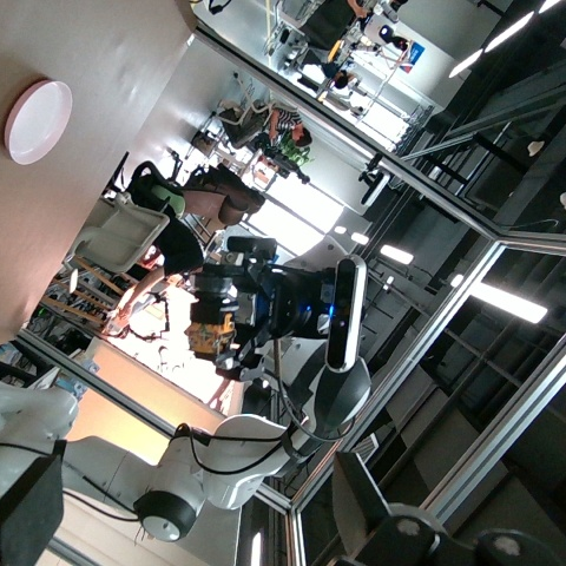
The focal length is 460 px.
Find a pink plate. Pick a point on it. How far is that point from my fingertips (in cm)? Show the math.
Where the fingertips would meet: pixel (201, 460), depth ≈ 16.4 cm
Pink plate: pixel (39, 122), depth ≈ 90.1 cm
Ahead = object depth − fingertip depth = 90.1 − 16.4 = 73.7 cm
Right of the fingertips ≈ -36.8 cm
Down from the fingertips ≈ -39.2 cm
Straight-line distance = √(ahead² + right² + down²) = √(73.7² + (-36.8)² + (-39.2)²) = 91.2 cm
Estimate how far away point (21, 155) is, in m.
0.916
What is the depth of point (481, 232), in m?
1.384
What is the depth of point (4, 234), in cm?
107.0
